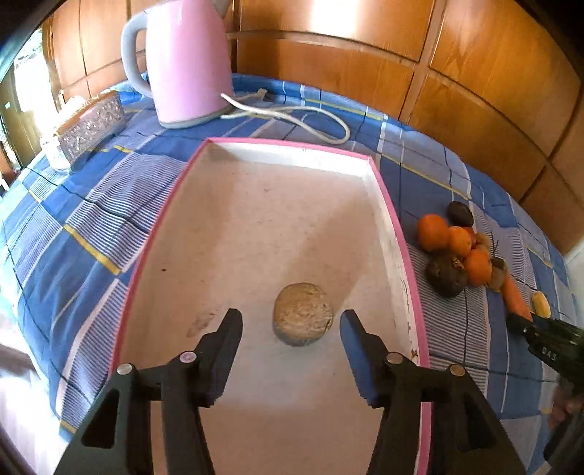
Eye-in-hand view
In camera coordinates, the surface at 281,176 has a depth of 227 mm.
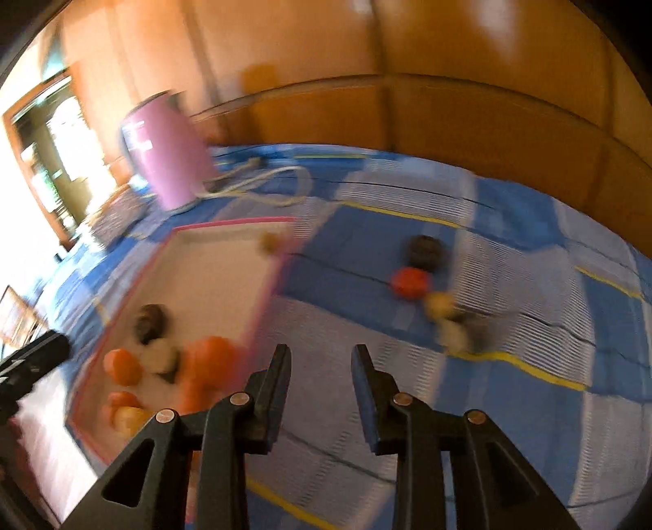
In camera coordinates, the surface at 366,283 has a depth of 235 mm.
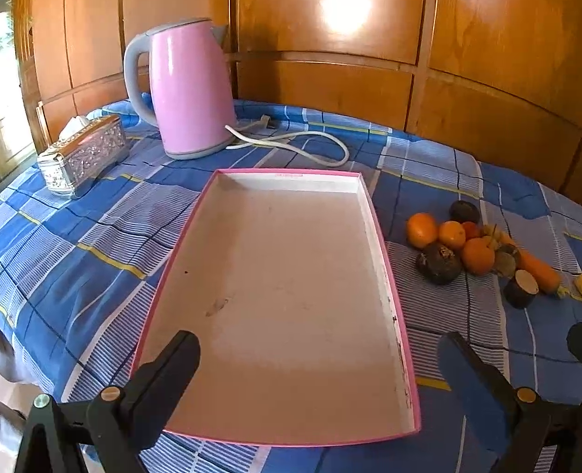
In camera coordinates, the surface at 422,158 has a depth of 451 mm.
